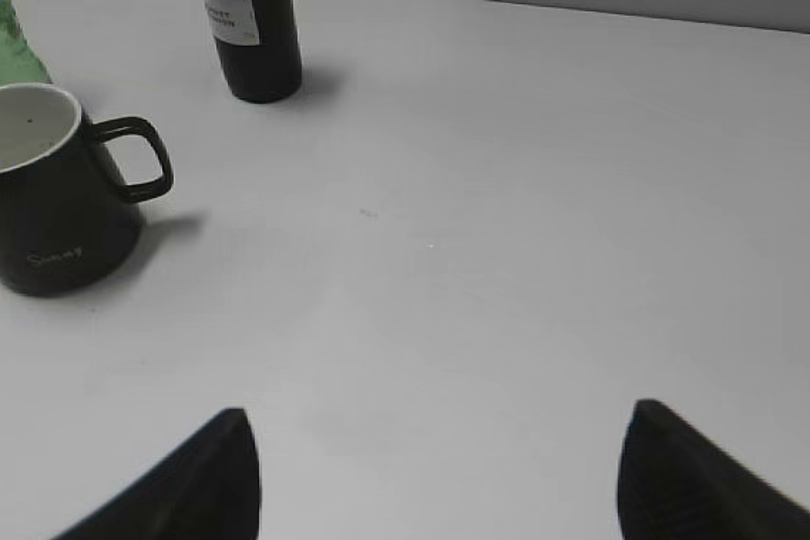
How far the fingers are from the black mug near (57, 194)? A rough figure will do. Answer in a sentence. Distance is 33 cm.
